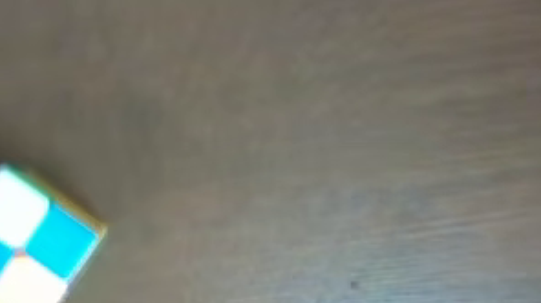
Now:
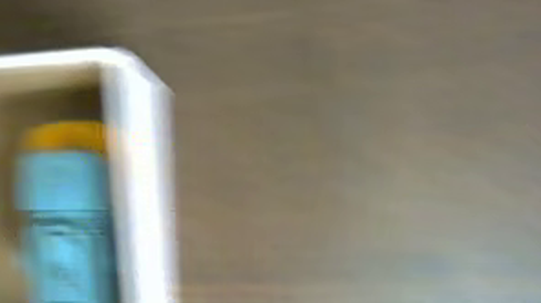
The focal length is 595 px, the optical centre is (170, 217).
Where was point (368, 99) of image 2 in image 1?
[137, 153]
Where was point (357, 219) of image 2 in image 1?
[137, 283]
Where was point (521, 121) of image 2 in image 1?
[295, 168]
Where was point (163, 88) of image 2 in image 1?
out of view
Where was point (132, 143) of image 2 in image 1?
out of view
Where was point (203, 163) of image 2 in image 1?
out of view
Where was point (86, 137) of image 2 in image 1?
out of view
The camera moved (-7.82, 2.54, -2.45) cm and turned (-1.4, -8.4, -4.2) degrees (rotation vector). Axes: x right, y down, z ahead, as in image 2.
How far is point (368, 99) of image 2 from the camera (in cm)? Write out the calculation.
In image 1: (137, 153)
Lens distortion: small
Without the rotation = (137, 153) rotated by (1.4, 8.4, 4.2) degrees = (230, 139)
Disparity in x = 230 - 368 = -138 px
Pixels from centre = 230 - 170 = 60 px
Depth = (focal length * move right - pixels from centre * move ahead) / disparity = (595 * (-7.82) - 60 * (-2.45)) / (-138) = (-4652.9 - (-147)) / (-138) = -4505.9 / (-138) = 32.7 cm
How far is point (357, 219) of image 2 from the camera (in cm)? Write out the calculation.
In image 1: (137, 283)
Lens distortion: small
Without the rotation = (137, 283) rotated by (1.4, 8.4, 4.2) degrees = (220, 269)
Disparity in x = 220 - 357 = -137 px
Pixels from centre = 220 - 170 = 50 px
Depth = (focal length * move right - pixels from centre * move ahead) / disparity = (595 * (-7.82) - 50 * (-2.45)) / (-137) = (-4652.9 - (-122.5)) / (-137) = -4530.4 / (-137) = 33.1 cm
